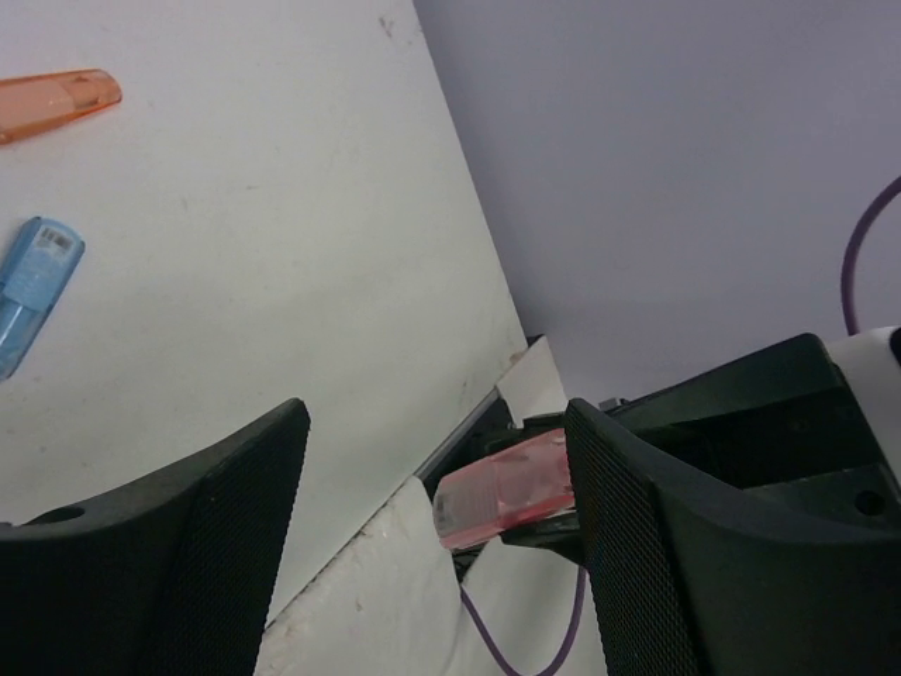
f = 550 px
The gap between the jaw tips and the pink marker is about 4cm.
